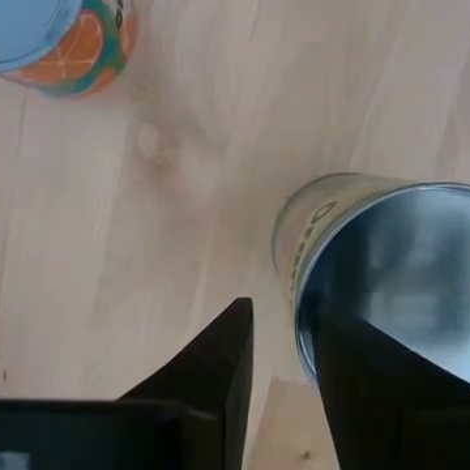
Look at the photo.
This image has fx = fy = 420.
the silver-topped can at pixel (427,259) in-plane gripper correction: right by 4 centimetres, up by 1 centimetre
